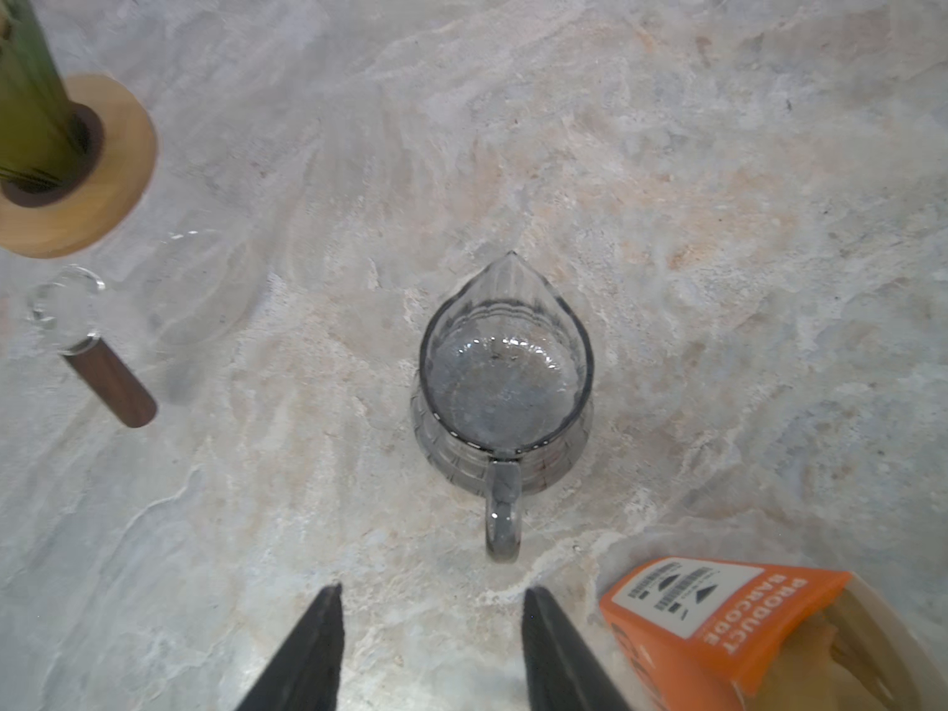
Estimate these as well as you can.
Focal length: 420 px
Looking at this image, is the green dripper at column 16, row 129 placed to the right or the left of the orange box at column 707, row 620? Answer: Left.
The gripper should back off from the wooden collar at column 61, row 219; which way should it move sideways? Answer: Right.
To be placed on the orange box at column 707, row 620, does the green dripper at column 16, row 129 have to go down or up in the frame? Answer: Down.
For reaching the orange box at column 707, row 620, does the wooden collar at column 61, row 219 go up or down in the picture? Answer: Down.
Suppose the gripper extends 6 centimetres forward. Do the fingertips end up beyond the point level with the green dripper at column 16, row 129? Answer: No.
